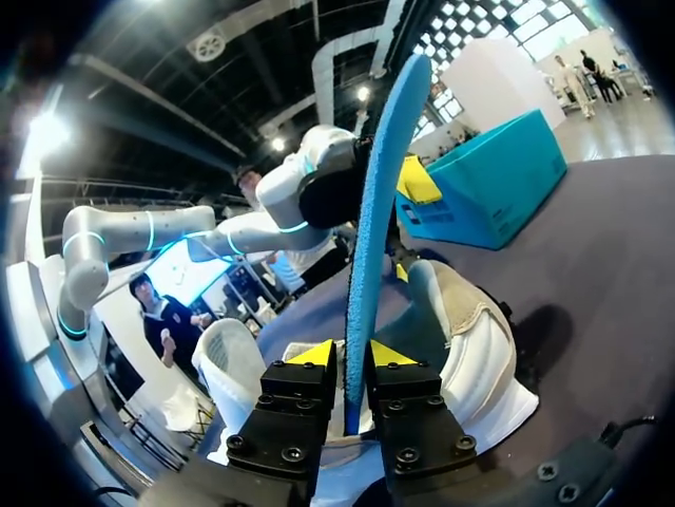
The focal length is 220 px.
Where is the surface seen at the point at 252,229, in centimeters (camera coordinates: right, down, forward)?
(-22.3, -6.7, 45.8)

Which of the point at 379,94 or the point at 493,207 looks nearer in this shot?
the point at 493,207

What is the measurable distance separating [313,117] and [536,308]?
24.448 ft

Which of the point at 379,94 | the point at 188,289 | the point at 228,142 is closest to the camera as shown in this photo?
the point at 188,289

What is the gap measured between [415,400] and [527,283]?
20.0 cm

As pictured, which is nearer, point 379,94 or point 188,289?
point 188,289

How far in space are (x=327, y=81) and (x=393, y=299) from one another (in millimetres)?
6557

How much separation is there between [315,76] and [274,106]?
135.2 cm

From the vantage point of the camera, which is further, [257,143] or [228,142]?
[257,143]

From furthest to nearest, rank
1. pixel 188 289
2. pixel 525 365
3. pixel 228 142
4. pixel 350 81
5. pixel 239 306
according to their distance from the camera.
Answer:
1. pixel 350 81
2. pixel 228 142
3. pixel 239 306
4. pixel 188 289
5. pixel 525 365

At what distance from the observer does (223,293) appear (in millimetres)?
3654

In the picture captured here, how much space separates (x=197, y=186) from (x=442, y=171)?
23.366ft

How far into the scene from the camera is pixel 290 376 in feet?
0.252

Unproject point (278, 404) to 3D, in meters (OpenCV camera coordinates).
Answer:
(-0.027, 0.052, 0.065)

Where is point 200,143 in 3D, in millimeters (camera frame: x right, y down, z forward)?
(-3782, -2907, 4021)

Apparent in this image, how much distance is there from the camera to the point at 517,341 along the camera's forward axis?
0.459 ft

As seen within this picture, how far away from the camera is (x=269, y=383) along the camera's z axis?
0.073m

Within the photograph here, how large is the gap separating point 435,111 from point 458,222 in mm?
7468

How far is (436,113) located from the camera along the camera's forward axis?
561.2 centimetres

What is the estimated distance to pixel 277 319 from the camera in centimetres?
82.1

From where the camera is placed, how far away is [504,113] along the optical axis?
344.9 cm

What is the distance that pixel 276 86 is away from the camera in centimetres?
401.6

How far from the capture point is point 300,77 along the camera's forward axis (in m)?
4.142
